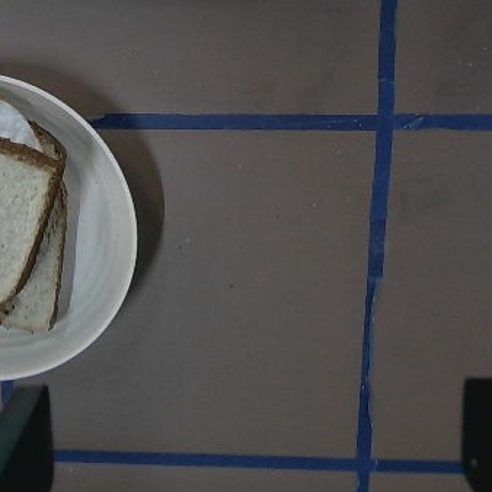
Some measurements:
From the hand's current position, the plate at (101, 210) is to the left.
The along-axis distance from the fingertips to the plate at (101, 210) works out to 27 cm.
